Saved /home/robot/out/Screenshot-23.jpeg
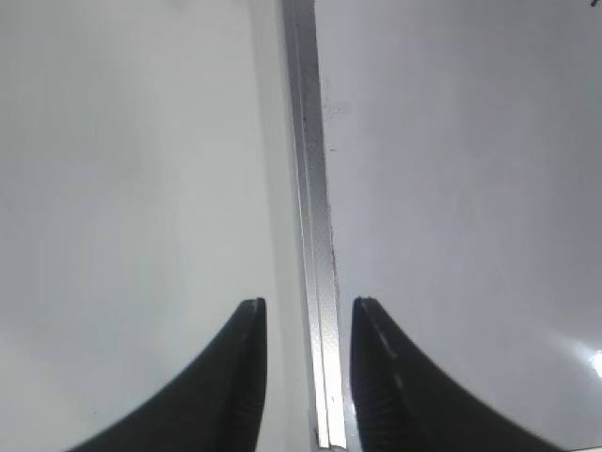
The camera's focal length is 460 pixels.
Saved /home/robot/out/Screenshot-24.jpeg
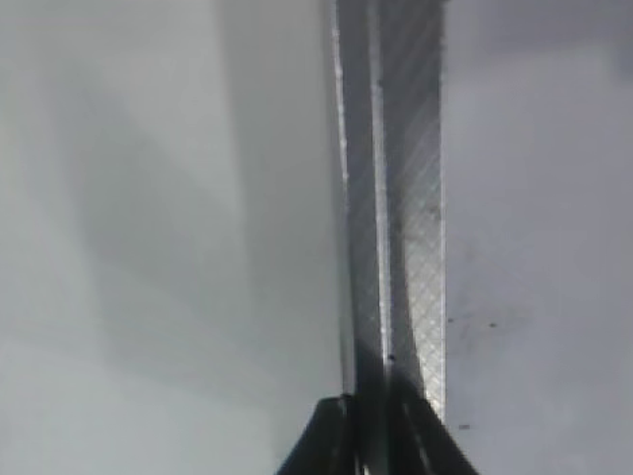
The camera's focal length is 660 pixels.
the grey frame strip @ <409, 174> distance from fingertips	50mm
